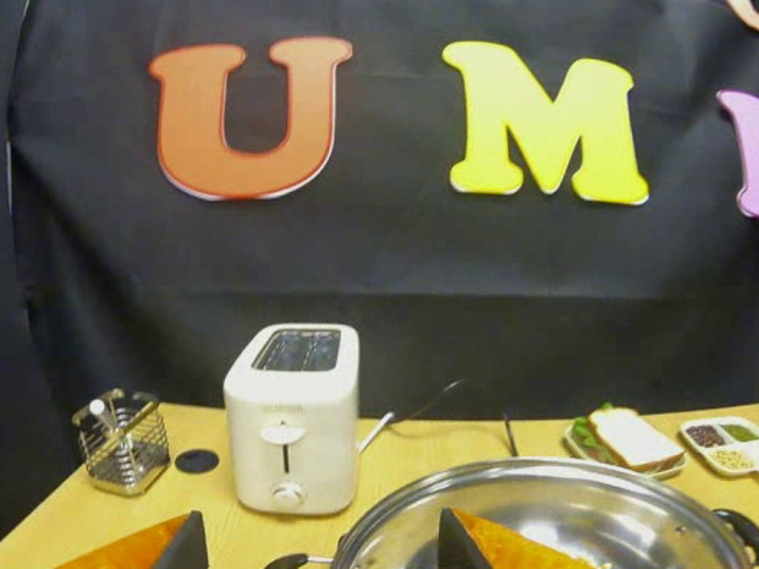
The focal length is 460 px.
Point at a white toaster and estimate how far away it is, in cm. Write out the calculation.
Location: (290, 383)
Edge pixels: (228, 418), (356, 420)
Apparent size = sqrt((356 - 228)**2 + (420 - 418)**2) = 128 px
Real size ~ 11.0 cm
Distance = focal length * real size / apparent size = 460 * 11.0 / 128 = 39.5 cm
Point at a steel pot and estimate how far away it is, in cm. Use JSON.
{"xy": [586, 506], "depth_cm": 27.5}
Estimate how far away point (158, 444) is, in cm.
45.7
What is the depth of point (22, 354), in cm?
58.7
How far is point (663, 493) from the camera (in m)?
0.252
